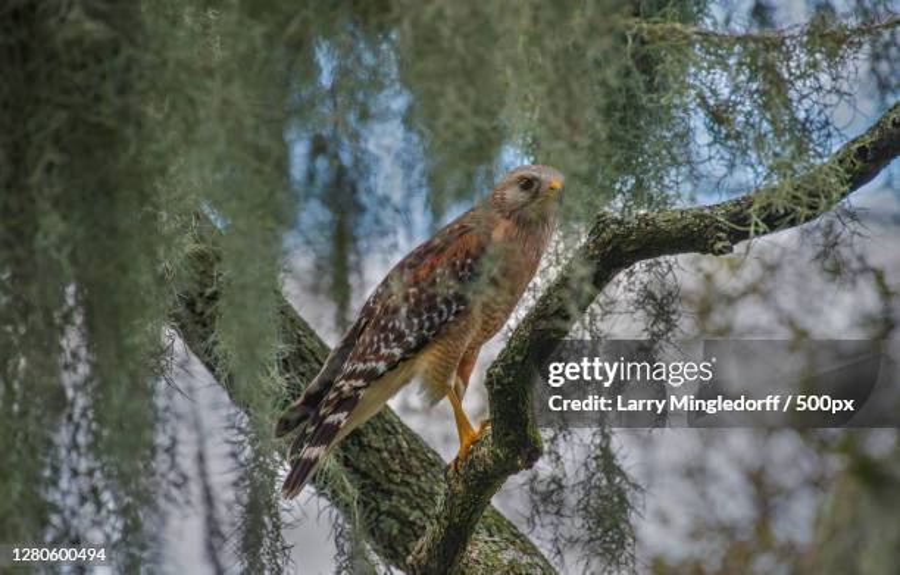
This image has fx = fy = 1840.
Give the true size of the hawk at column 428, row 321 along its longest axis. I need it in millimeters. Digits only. 430
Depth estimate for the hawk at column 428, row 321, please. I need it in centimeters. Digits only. 190
